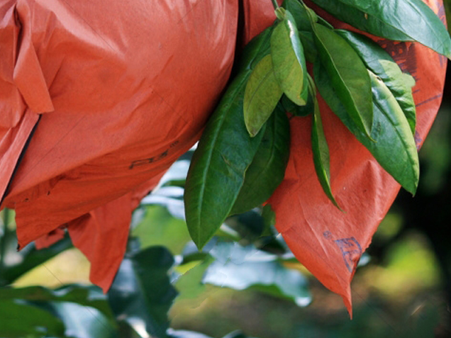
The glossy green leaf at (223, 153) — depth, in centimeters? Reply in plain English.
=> The distance from the camera to the glossy green leaf at (223, 153) is 62.0 cm.
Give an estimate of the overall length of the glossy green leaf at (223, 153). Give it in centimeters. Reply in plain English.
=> Physically, the glossy green leaf at (223, 153) is about 13.0 cm in length.
